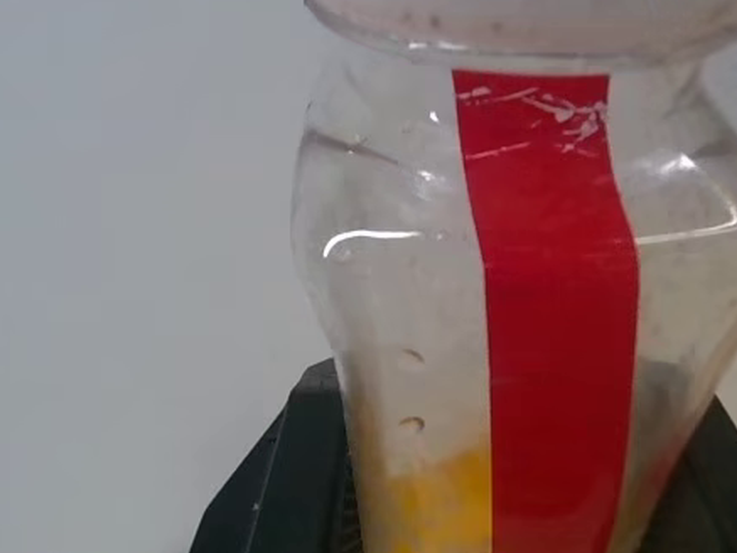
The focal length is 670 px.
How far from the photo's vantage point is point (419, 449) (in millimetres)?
64

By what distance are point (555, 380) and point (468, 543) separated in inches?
0.83

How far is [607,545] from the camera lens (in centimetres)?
6.6

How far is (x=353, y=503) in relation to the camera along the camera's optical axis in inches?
2.70

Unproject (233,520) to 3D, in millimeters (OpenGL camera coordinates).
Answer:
(-12, -23, -62)

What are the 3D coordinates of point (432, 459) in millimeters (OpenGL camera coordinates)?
(6, -18, -64)

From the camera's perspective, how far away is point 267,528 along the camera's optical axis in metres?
0.060

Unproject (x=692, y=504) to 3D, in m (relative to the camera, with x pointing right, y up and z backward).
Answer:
(0.030, -0.021, -0.059)

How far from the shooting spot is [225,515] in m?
0.063

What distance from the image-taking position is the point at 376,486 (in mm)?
68

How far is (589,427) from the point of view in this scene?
60 mm

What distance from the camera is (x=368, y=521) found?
7.0 cm

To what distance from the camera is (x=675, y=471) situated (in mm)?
63
